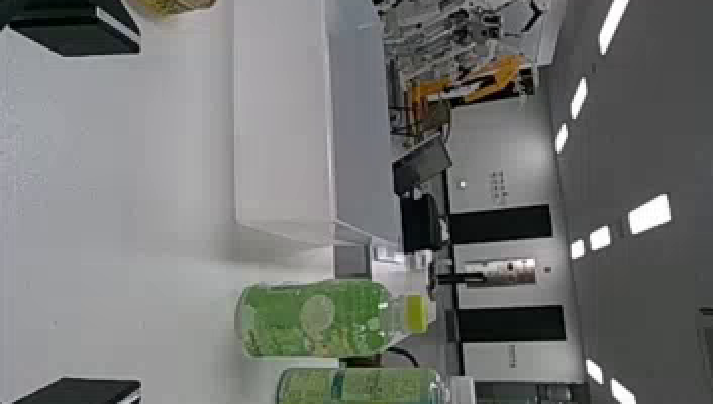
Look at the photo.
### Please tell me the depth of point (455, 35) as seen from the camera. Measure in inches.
Estimated at 158.5 in.

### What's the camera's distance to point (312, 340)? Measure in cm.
About 33.6 cm.

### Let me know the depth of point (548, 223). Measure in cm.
657.9 cm, roughly.

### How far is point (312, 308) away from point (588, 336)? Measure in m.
Somewhere around 7.249 m.

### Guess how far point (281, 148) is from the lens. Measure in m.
0.368 m from the camera.

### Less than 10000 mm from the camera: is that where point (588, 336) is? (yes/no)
Yes.

